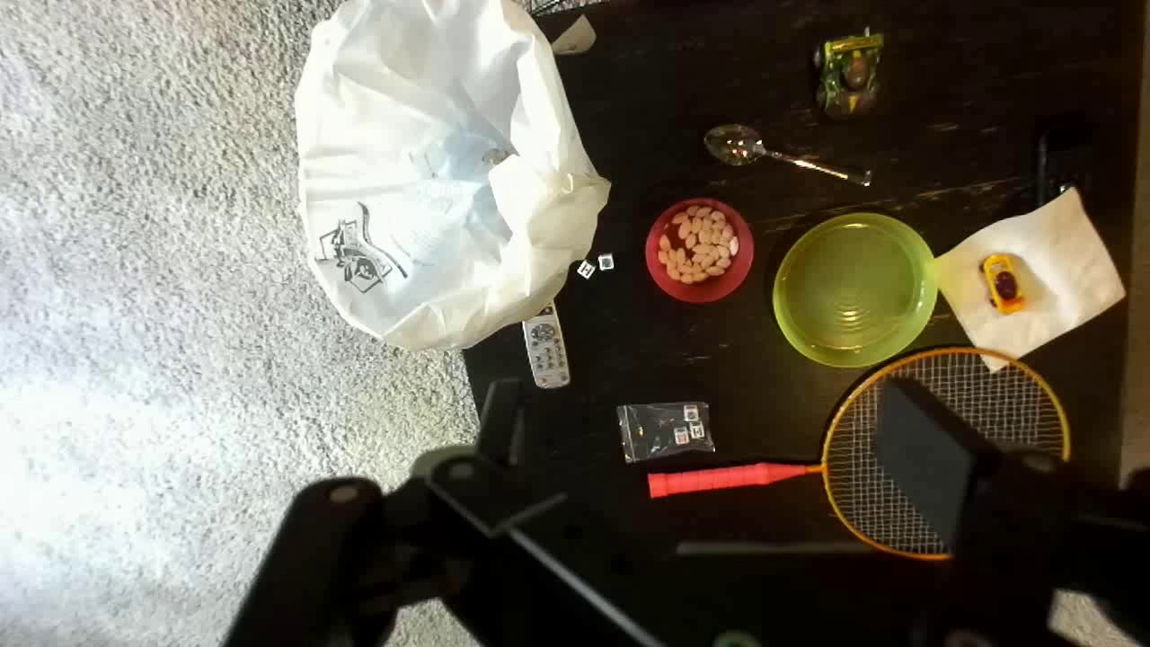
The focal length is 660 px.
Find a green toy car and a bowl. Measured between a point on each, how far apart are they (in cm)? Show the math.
Green toy car: at (850, 79), depth: about 70.5 cm
Bowl: at (706, 291), depth: about 80.2 cm
Difference across the image: about 25.9 cm
Depth difference = 80.2 - 70.5 = 9.7 cm
Total distance = sqrt(difference across the image^2 + depth difference^2) = sqrt(25.9^2 + 9.7^2) = 27.7 cm
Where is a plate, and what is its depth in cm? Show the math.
Pixel: (853, 289)
Edge pixels: (822, 223), (889, 357)
Size in pixels = sqrt((889 - 822)^2 + (357 - 223)^2) = 150 px
Actual size: about 18.0 cm
Depth = focal length * actual size / size in pixels = 660 * 18.0 / 150 = 79.2 cm
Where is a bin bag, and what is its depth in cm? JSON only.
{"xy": [405, 89], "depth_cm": 51.7}
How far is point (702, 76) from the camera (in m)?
0.73
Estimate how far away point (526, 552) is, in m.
0.09
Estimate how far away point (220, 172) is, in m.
1.31
